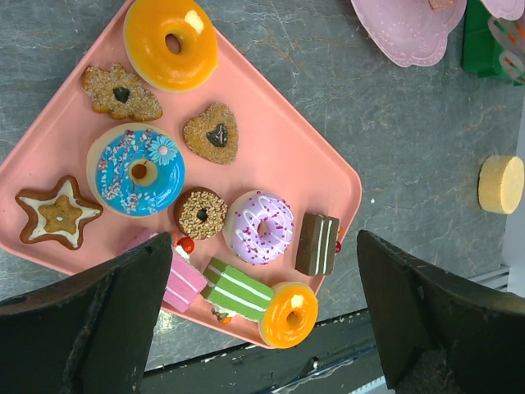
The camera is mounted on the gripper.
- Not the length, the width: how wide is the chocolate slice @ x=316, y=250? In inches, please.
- 1.6 inches, roughly.
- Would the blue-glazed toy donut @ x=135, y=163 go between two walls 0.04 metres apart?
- no
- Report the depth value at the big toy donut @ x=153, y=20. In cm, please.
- Somewhere near 21.7 centimetres.
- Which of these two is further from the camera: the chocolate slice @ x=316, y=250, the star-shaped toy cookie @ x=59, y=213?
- The farther one is the chocolate slice.
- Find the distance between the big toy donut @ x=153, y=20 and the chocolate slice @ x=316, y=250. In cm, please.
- Straight line: 25.1 centimetres.
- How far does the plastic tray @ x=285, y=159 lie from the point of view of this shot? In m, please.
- I'd estimate 0.333 metres.
